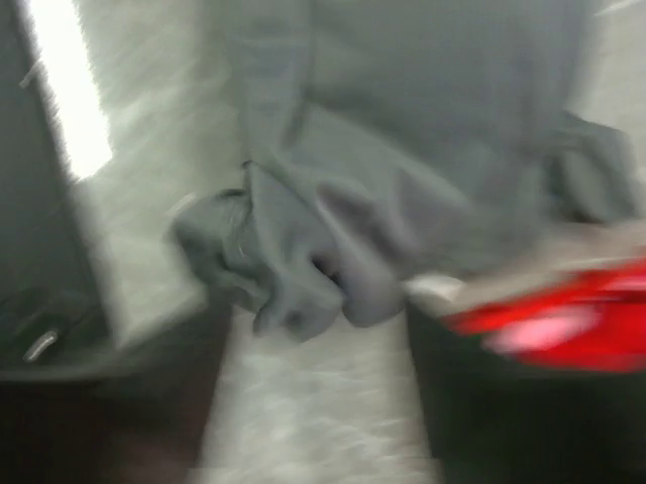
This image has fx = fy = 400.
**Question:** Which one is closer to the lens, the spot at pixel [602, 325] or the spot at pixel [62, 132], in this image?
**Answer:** the spot at pixel [62, 132]

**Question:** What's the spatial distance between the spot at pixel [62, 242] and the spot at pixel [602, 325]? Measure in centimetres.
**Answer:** about 50.8 cm

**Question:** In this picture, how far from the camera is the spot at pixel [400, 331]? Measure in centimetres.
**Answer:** about 41.8 cm

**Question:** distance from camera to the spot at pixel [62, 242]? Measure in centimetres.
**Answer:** about 32.0 cm

